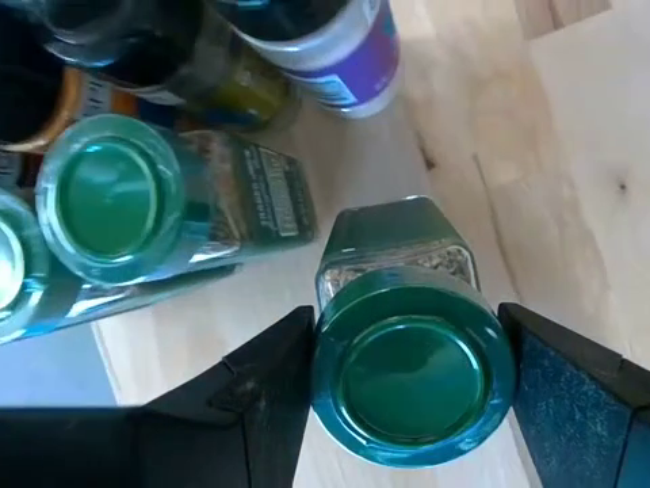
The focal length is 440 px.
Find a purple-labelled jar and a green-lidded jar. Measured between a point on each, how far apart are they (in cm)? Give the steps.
Purple-labelled jar: pixel (339, 61), depth ≈ 14.0 cm
Green-lidded jar: pixel (138, 198), depth ≈ 11.1 cm
Offset across the image ≈ 6.8 cm
Depth offset = 14.0 − 11.1 = 2.9 cm
Distance = √(offset across the image² + depth offset²) = √(6.8² + 2.9²) = 7.4 cm
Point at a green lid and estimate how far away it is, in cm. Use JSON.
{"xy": [415, 373], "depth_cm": 9.1}
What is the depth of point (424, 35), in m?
0.242
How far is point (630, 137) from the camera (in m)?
0.224
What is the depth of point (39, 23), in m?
0.119
